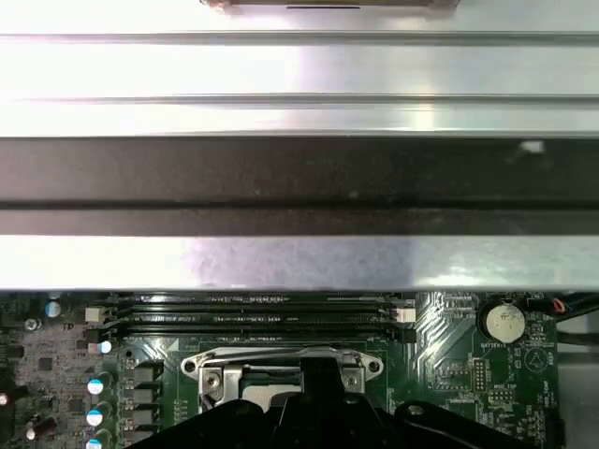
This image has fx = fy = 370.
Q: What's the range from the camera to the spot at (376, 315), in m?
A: 0.189 meters
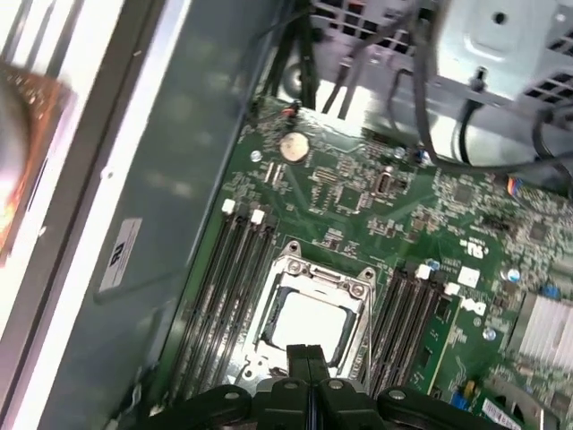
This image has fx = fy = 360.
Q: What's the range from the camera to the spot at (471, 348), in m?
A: 0.245 meters
